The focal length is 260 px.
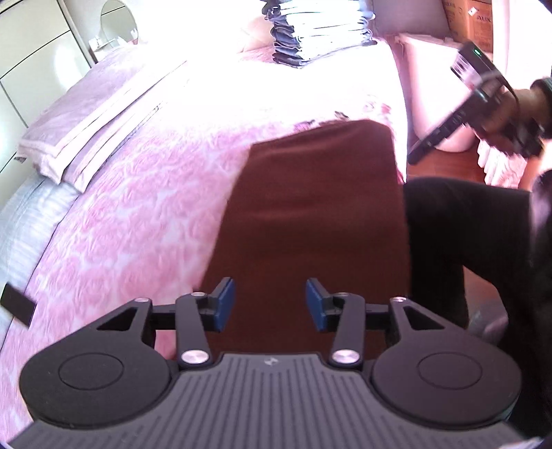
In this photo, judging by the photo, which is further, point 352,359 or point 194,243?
point 194,243

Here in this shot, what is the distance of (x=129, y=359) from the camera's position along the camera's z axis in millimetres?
55

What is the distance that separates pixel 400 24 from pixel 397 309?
1269 mm

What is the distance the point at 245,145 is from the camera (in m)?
0.516

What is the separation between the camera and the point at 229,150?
0.522 metres

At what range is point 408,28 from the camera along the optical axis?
0.777 metres

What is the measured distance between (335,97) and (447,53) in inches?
28.12

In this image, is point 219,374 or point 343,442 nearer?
point 343,442

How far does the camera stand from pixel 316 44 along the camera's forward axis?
0.702 metres

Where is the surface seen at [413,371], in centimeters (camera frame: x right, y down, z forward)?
(3.5, 3.7, 5.1)

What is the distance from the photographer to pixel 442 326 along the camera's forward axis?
7.0 cm

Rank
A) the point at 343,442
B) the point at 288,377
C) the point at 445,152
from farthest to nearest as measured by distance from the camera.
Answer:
the point at 445,152 > the point at 288,377 > the point at 343,442

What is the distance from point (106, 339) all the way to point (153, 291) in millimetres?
332

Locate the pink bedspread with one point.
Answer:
(137, 225)

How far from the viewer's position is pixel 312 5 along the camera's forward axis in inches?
23.89

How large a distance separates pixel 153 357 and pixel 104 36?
2571 millimetres

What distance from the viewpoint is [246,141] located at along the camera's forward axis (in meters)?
0.526

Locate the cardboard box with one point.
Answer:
(481, 20)

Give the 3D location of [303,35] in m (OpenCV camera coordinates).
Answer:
(0.098, -0.621, 0.678)

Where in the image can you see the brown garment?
[310, 214]
